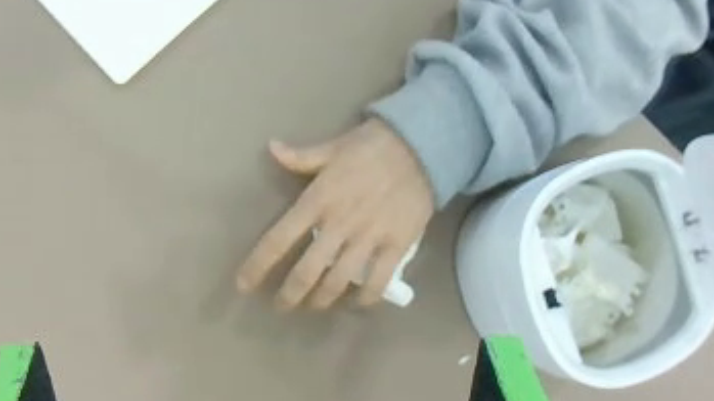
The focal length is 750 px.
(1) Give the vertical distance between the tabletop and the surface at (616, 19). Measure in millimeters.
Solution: 79
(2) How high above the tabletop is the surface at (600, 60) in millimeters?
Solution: 74
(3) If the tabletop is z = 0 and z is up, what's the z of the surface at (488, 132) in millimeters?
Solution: 85
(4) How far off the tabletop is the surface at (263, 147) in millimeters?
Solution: 0
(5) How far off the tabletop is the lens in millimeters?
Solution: 521
